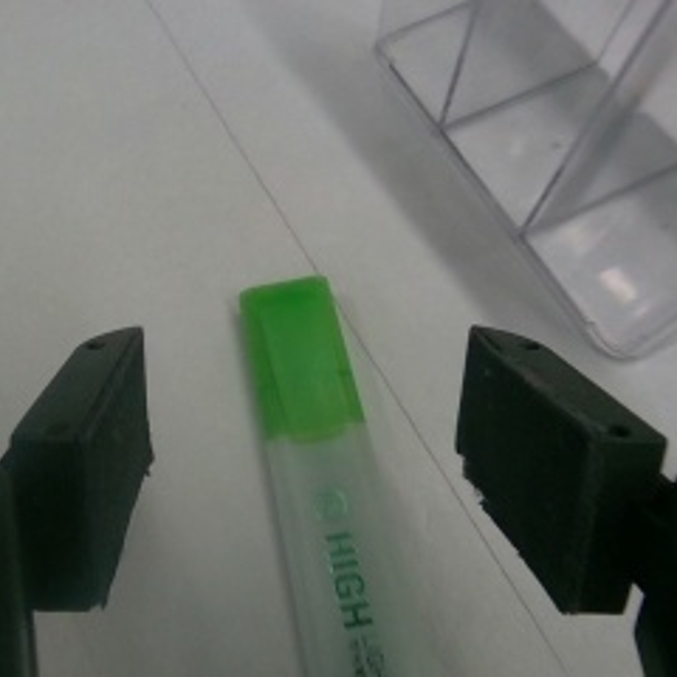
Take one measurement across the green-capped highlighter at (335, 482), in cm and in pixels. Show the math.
Actual size ≈ 2.3 cm
Edges: (278, 499), (375, 472)
Size in pixels = √((375 − 278)² + (499 − 472)²) = 101 px
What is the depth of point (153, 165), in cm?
18.8
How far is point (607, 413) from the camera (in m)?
0.07
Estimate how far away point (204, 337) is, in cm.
16.5
